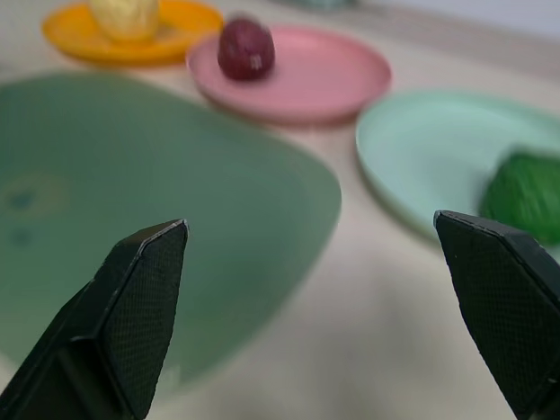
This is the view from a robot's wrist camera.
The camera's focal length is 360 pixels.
(1) Is the spot at (325,121) at a shallower depth than the spot at (488,339)? (Y/N)
Solution: N
(2) Say the depth of the spot at (330,311). Report lengths in meters. Just the number.
Solution: 0.171
(3) From the camera, how far is the spot at (291,159) (meters)? Just the number.
Solution: 0.256
